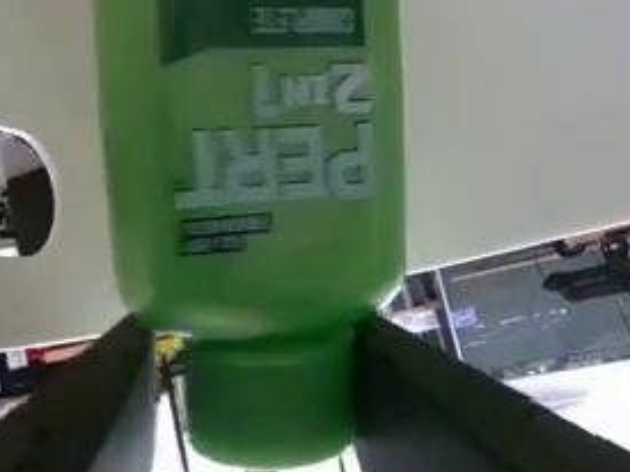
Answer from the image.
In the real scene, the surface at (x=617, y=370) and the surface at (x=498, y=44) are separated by 153 in, point to point.
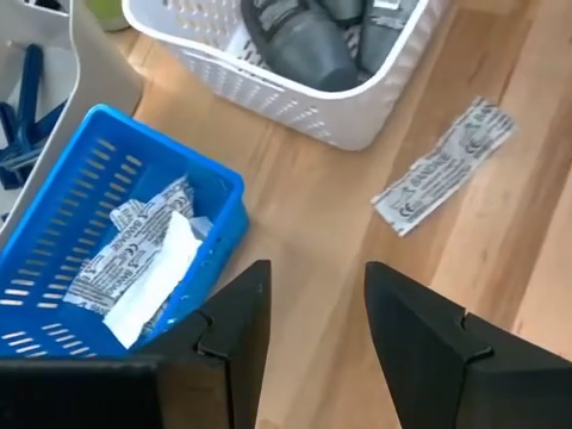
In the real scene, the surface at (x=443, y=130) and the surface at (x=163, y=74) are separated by 8 in, point to point.
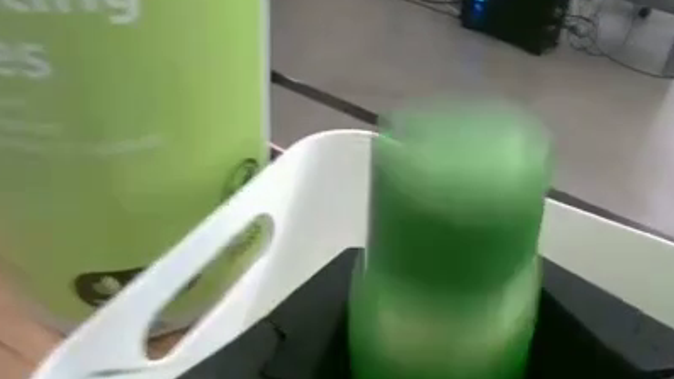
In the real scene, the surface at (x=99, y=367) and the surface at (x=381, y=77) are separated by 80 in, point to point.
